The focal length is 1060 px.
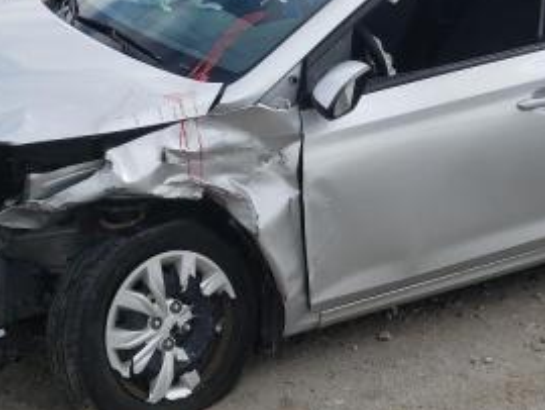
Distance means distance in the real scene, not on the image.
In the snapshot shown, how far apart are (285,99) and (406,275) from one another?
0.82 metres

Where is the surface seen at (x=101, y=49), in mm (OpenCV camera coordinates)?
(-598, -547, 3719)

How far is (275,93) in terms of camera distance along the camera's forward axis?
3.39 m

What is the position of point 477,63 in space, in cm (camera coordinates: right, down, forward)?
(75, -52, 382)

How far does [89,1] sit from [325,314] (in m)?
1.66

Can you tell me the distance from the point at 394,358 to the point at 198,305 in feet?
3.05

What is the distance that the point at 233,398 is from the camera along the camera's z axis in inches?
146

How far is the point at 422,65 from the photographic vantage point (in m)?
3.79

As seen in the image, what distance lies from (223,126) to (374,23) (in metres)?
0.74

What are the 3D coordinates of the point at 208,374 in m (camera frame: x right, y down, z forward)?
(-0.21, 0.56, 3.54)

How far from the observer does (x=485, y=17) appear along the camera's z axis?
402 cm

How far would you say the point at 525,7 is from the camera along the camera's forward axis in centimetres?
405

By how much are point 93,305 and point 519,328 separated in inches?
72.6

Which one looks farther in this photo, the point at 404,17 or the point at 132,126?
the point at 404,17

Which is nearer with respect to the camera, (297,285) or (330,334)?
(297,285)

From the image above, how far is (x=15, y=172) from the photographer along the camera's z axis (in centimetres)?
334

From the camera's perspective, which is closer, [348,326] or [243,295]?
[243,295]

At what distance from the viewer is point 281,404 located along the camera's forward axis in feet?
12.1

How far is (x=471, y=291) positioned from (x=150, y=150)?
6.13ft

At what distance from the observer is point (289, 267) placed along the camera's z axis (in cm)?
349

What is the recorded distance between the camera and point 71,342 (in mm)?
3223
